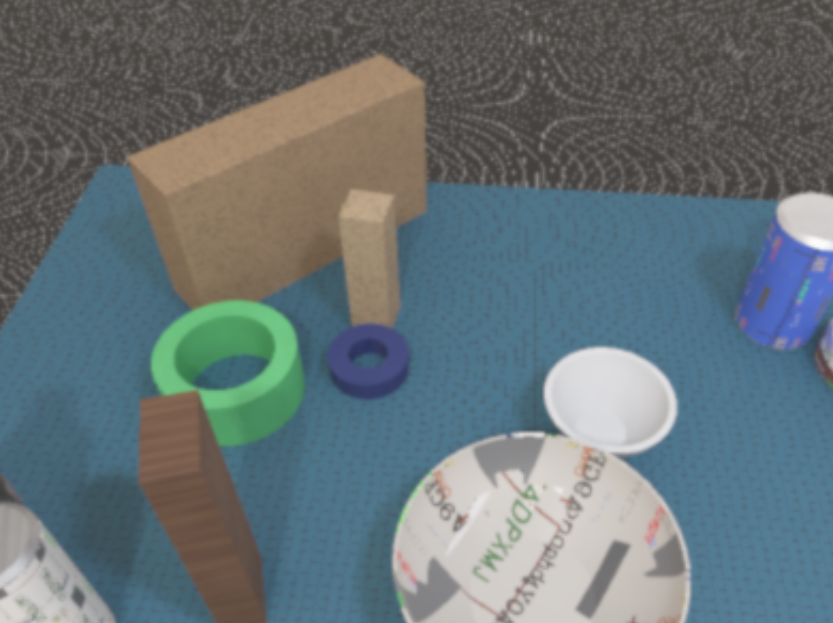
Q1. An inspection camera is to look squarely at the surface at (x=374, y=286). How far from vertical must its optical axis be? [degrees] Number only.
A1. 90

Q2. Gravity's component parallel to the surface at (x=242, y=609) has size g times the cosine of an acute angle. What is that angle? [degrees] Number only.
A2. 0

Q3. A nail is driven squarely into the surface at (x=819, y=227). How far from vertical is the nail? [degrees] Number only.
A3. 1

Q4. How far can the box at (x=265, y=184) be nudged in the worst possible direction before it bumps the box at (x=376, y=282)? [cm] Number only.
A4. 5.9

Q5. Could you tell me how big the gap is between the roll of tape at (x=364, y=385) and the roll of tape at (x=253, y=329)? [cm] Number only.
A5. 2.1

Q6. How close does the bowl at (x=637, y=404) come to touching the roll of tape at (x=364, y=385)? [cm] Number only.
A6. 11.8

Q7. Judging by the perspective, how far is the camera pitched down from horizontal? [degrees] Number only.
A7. 46

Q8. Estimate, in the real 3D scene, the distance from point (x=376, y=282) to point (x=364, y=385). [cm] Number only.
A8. 8.4

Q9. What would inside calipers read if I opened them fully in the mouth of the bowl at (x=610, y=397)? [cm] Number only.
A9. 8.7

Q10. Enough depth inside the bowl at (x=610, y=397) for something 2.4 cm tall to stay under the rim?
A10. Yes

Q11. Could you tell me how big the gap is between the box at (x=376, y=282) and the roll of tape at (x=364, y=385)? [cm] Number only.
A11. 0.7

